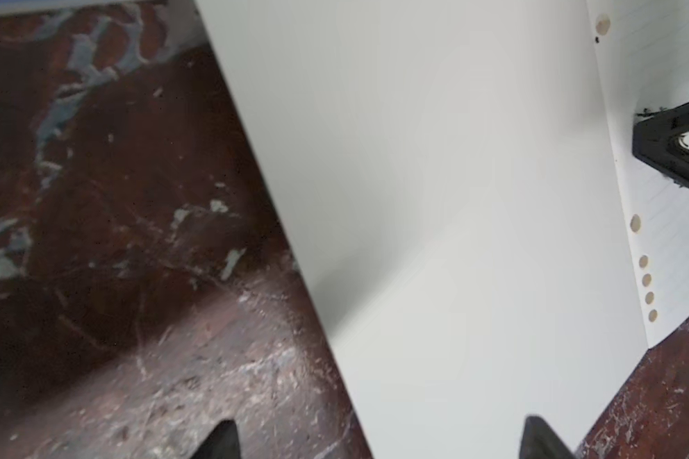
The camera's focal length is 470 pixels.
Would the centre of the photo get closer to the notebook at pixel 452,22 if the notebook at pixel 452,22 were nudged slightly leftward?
yes

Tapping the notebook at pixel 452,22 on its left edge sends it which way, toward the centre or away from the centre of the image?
away from the centre

